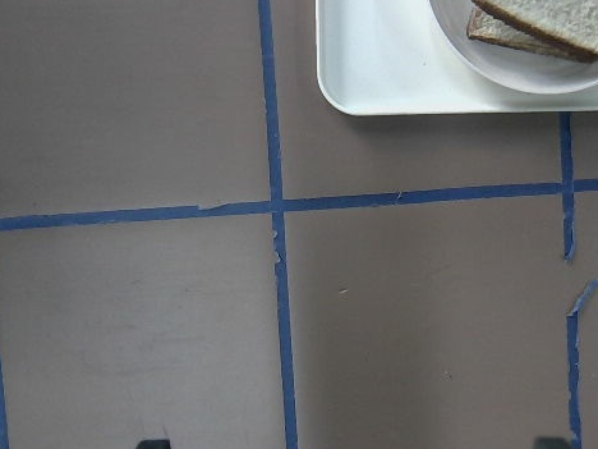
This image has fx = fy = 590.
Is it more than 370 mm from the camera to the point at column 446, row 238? Yes.
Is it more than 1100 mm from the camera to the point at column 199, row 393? No.
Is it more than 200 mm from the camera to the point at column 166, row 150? Yes.
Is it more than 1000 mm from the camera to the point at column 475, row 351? No.
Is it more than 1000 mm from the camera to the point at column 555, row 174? No.
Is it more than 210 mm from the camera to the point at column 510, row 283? Yes.
